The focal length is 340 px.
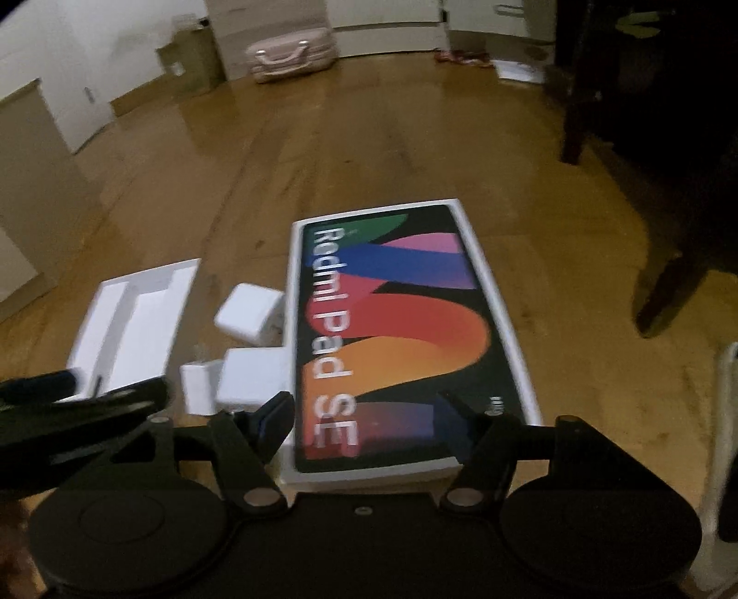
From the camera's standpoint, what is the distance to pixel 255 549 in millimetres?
43

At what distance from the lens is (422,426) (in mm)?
211

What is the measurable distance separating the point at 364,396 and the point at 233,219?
1.125 feet

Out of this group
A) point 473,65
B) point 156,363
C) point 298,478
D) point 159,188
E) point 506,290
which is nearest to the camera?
point 298,478

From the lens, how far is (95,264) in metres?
0.454

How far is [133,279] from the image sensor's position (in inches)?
14.19

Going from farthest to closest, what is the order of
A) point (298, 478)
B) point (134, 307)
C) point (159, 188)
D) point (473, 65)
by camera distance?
point (473, 65)
point (159, 188)
point (134, 307)
point (298, 478)

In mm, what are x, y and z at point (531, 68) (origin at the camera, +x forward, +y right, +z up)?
(782, 533, 804)

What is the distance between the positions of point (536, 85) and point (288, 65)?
0.737 m

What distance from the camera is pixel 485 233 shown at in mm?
366

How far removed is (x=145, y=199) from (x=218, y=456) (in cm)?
67.6

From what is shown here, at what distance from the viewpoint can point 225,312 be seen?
306 mm

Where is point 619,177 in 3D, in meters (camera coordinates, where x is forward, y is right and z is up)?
(0.420, 0.424, 0.238)

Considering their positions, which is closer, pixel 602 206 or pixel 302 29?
pixel 602 206

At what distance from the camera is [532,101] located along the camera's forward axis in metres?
0.620

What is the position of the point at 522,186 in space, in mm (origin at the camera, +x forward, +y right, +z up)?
(416, 219, 186)

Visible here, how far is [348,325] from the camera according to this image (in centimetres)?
26.5

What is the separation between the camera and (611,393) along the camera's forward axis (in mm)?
238

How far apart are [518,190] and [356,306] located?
301 mm

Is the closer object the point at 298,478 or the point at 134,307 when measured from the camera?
the point at 298,478

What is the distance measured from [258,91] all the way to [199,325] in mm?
889

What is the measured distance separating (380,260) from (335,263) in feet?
0.133

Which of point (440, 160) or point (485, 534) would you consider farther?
point (440, 160)
